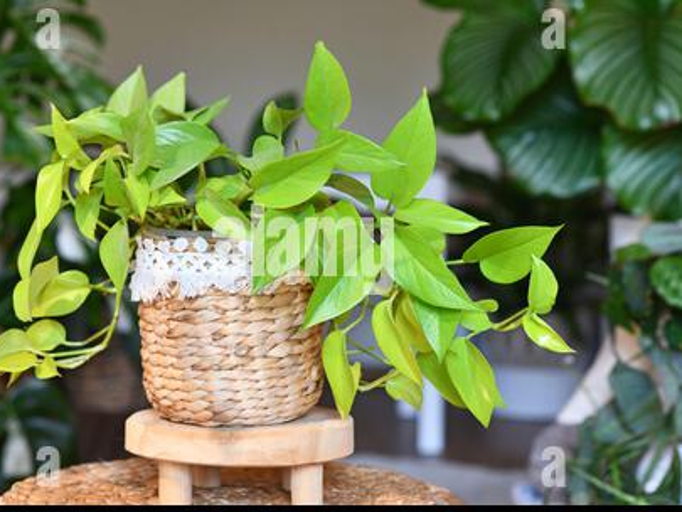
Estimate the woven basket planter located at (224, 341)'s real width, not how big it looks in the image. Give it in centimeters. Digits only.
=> 15
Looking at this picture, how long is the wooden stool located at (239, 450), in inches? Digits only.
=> 7
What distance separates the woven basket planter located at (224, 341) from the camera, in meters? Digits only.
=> 1.30
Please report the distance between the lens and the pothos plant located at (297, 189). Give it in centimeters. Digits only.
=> 123
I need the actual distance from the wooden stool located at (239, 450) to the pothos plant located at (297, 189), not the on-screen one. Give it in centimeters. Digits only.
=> 23
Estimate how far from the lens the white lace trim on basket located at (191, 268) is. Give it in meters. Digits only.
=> 1.29
